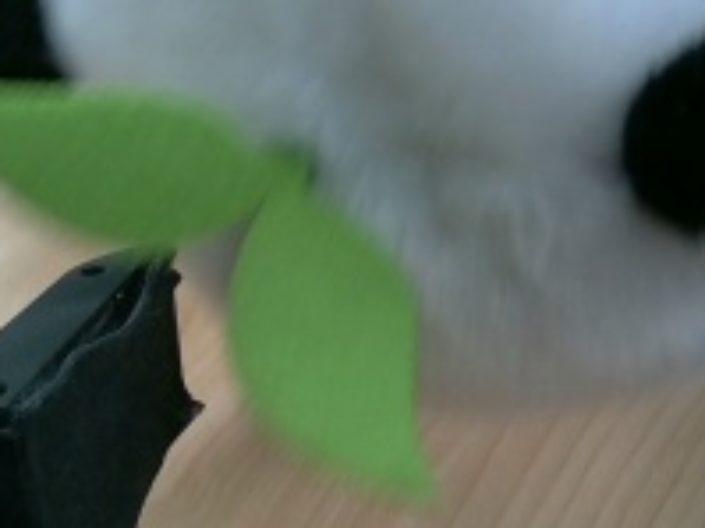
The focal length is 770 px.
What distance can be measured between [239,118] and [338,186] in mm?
12

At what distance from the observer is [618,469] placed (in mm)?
215

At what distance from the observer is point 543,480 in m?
0.210

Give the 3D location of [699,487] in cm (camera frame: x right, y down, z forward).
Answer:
(10.0, 6.4, 21.3)

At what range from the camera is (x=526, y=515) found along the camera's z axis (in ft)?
0.659

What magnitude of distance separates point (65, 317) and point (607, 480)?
0.175 meters

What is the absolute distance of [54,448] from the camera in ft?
0.220

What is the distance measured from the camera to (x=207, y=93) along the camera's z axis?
8.0 centimetres

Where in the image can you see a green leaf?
[331, 331]

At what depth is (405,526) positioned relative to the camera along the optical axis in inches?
7.68

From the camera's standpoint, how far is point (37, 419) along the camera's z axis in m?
0.065

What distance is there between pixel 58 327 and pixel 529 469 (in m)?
0.164

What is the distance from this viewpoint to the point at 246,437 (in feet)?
0.691

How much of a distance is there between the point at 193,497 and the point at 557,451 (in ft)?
0.334

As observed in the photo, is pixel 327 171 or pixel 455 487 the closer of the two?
pixel 327 171

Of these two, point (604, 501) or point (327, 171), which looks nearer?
point (327, 171)

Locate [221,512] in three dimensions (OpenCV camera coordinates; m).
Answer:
(-0.032, 0.062, 0.193)
